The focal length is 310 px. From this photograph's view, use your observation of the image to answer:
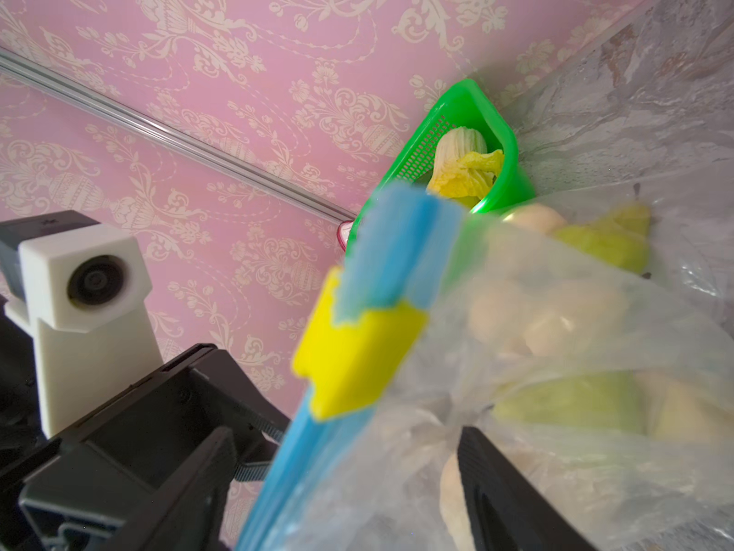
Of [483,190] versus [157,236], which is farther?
[157,236]

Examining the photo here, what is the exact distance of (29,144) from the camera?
0.60 meters

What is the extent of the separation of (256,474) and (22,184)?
0.83m

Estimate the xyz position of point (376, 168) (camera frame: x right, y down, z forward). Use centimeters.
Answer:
(2.0, -24.4, 75.3)

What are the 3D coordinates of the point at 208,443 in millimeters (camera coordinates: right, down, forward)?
(-44, 43, 82)

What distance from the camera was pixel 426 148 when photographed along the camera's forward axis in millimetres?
570

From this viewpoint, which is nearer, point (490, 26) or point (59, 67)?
point (490, 26)

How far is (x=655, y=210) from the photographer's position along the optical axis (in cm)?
30.9

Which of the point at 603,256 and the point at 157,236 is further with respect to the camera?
the point at 157,236

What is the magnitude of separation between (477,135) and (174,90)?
0.62m

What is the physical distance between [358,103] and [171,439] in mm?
591

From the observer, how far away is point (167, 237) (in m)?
0.71

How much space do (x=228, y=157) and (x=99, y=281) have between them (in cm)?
79.3

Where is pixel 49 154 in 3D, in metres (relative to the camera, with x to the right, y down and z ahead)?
(-0.695, -0.246, 0.616)

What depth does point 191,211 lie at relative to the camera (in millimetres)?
749

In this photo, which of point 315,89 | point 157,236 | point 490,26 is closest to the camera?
point 490,26

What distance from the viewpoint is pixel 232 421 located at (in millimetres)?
153

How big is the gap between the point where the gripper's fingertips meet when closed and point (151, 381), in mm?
110

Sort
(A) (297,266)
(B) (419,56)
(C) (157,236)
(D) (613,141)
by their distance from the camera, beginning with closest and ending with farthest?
1. (D) (613,141)
2. (B) (419,56)
3. (C) (157,236)
4. (A) (297,266)

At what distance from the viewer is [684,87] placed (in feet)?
1.05

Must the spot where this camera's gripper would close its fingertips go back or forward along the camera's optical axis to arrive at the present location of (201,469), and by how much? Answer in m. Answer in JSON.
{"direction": "back", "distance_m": 0.022}

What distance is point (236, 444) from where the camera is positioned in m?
0.16

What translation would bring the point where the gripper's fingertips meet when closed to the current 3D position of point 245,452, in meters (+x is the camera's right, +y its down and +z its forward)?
(-0.058, 0.038, 0.065)

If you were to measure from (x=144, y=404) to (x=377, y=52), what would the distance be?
1.781ft

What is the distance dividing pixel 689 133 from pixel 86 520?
480 millimetres

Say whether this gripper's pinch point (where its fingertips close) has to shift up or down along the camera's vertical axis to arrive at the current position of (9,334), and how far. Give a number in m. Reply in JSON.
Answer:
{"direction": "up", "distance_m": 0.020}

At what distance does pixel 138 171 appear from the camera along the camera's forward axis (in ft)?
2.30
